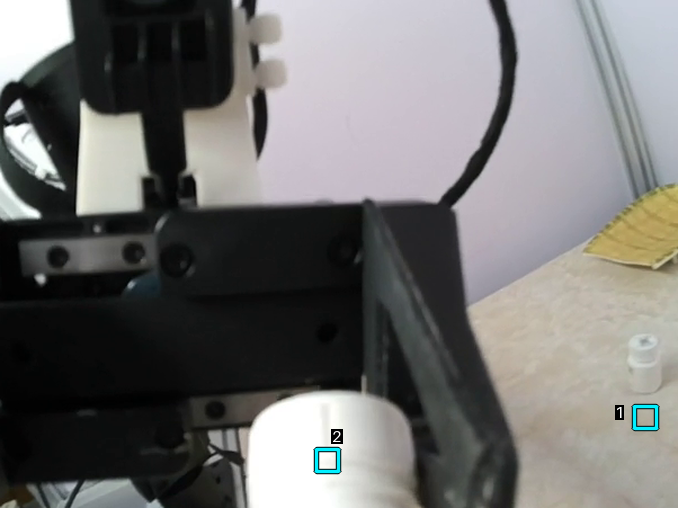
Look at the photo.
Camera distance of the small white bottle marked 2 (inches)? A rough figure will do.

3 inches

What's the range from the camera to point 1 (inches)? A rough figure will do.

18 inches

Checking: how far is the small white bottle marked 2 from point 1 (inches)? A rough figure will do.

19 inches

